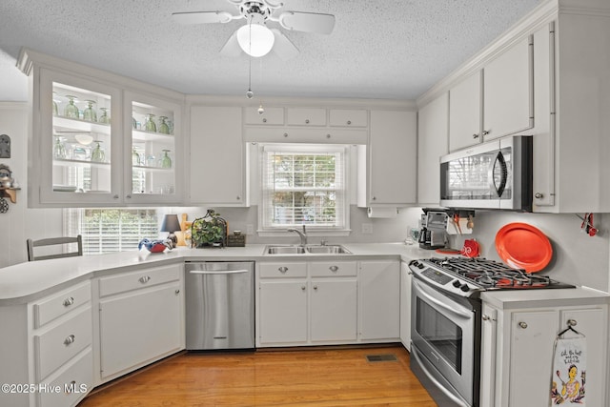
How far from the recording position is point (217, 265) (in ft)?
8.98

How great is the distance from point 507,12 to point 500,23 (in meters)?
0.10

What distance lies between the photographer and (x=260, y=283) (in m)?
2.75

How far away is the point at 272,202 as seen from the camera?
3.50 m

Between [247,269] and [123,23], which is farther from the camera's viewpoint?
[247,269]

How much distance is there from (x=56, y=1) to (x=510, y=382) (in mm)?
3063

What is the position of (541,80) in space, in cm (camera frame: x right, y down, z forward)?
(128, -66, 171)

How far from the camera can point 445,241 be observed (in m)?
3.06

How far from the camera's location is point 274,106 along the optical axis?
3.11 m

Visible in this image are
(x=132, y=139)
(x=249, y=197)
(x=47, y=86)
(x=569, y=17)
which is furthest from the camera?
(x=249, y=197)

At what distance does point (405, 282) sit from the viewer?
2.75m

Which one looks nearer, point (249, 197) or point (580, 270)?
point (580, 270)

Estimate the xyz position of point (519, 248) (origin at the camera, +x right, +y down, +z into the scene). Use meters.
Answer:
(1.49, 0.31, 2.19)

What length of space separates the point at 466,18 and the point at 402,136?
1466mm

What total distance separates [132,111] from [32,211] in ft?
5.43

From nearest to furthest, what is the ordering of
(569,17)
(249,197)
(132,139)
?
(569,17) < (132,139) < (249,197)

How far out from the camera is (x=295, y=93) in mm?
3012

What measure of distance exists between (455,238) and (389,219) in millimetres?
738

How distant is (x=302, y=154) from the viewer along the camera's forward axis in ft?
11.6

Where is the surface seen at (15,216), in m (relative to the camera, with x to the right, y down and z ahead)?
(-2.94, 0.14, 3.20)

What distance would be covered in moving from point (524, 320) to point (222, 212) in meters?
2.74

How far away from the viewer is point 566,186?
1.63 m

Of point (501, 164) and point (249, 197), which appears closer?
point (501, 164)
